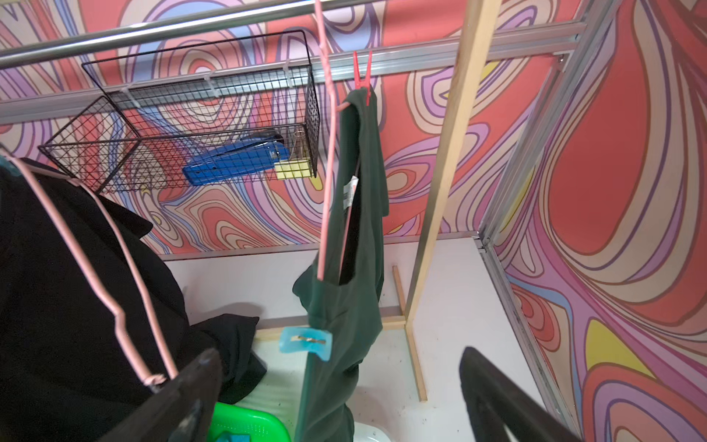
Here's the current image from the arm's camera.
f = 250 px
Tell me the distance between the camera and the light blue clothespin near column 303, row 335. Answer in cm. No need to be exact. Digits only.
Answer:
16
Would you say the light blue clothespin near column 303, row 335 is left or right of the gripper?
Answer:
left
